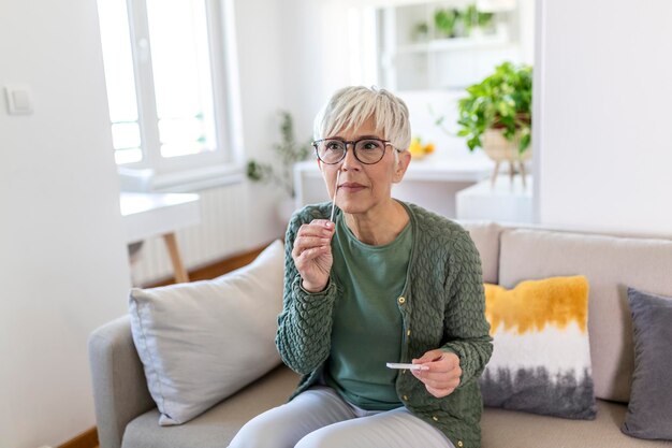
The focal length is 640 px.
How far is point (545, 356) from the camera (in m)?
1.55
